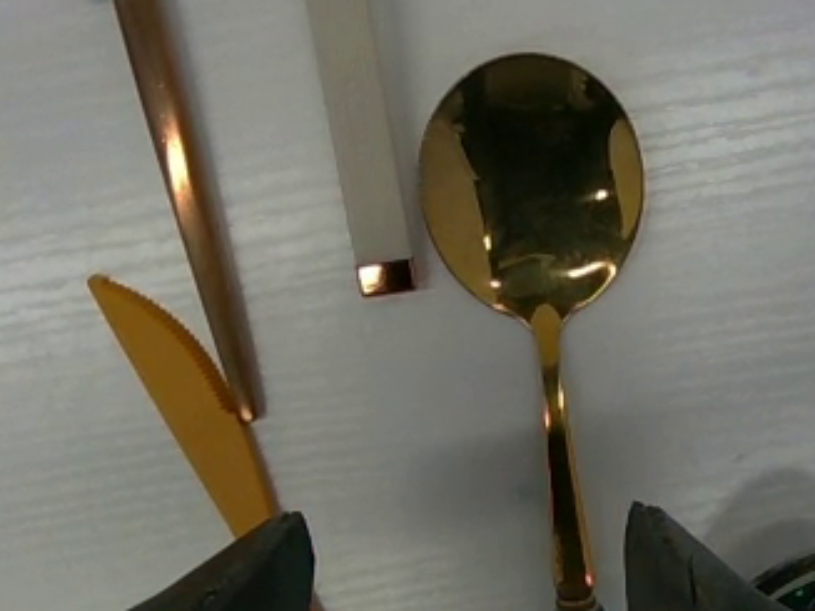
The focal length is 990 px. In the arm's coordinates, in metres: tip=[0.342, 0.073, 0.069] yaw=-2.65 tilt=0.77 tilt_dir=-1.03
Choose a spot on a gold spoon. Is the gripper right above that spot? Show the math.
Gold spoon: at (532, 180)
Spot straight below the gripper: (486, 481)
Error right in the image ≈ 0.010 m
Error up in the image ≈ 0.056 m
Image right, in the arm's axes = (cos(yaw), sin(yaw)) = (cos(-2.65), sin(-2.65)) = (-0.882, -0.472)
Image up, in the arm's axes = (-sin(yaw), cos(yaw)) = (0.472, -0.882)
Move = error right * image right + error up * image up = 0.010 * (-0.882, -0.472) + 0.056 * (0.472, -0.882) = (0.018, -0.054) m
Goal = tip + move = (0.342, 0.073) + (0.018, -0.054) = (0.360, 0.019) m
Distance to move = sqrt(0.018^2 + (-0.054)^2) = 0.057 m
Lined up (within 0.02 m)? 0.057 >= 0.02, so no
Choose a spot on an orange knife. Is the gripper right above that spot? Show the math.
Orange knife: at (178, 372)
Spot straight below the gripper: (486, 481)
Error right in the image ≈ -0.059 m
Error up in the image ≈ 0.023 m
Image right, in the arm's axes = (cos(yaw), sin(yaw)) = (cos(-2.65), sin(-2.65)) = (-0.882, -0.472)
Image up, in the arm's axes = (-sin(yaw), cos(yaw)) = (0.472, -0.882)
Move = error right * image right + error up * image up = -0.059 * (-0.882, -0.472) + 0.023 * (0.472, -0.882) = (0.063, 0.008) m
Goal = tip + move = (0.342, 0.073) + (0.063, 0.008) = (0.405, 0.081) m
Distance to move = sqrt(0.063^2 + 0.008^2) = 0.064 m
Lined up (within 0.02 m)? 0.064 >= 0.02, so no
